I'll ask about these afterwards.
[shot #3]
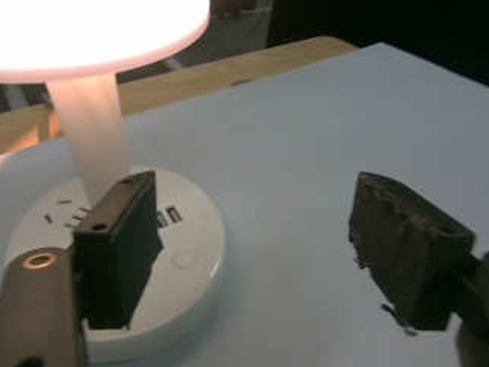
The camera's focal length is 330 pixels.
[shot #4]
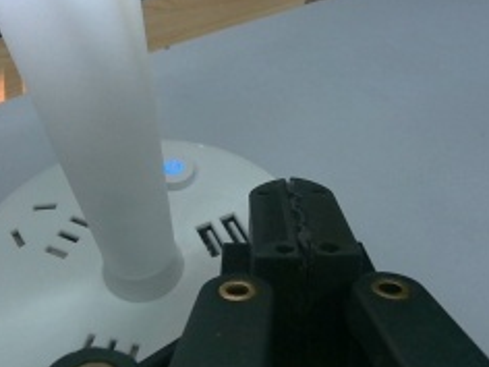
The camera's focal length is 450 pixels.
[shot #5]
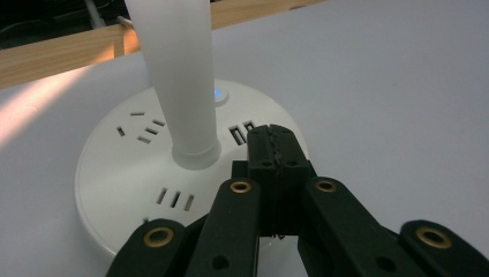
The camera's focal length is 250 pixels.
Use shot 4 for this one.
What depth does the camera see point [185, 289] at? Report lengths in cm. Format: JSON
{"estimate_cm": 13.4}
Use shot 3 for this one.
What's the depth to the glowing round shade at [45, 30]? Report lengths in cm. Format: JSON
{"estimate_cm": 7.9}
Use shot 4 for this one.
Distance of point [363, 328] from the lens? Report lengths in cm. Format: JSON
{"estimate_cm": 6.6}
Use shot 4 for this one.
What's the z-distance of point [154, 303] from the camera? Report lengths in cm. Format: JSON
{"estimate_cm": 13.0}
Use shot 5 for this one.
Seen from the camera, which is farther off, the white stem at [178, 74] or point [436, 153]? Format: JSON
{"estimate": "point [436, 153]"}
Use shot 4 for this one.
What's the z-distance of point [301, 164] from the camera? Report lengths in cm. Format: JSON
{"estimate_cm": 21.1}
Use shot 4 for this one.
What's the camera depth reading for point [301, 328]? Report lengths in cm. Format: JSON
{"estimate_cm": 7.6}
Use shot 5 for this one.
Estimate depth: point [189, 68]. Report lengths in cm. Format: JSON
{"estimate_cm": 7.9}
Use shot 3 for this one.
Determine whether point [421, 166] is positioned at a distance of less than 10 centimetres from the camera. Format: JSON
{"estimate": false}
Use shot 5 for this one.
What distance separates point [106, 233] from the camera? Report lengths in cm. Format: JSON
{"estimate_cm": 10.1}
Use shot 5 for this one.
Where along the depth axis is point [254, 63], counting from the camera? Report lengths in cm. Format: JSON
{"estimate_cm": 22.4}
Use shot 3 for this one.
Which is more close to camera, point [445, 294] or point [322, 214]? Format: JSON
{"estimate": "point [445, 294]"}
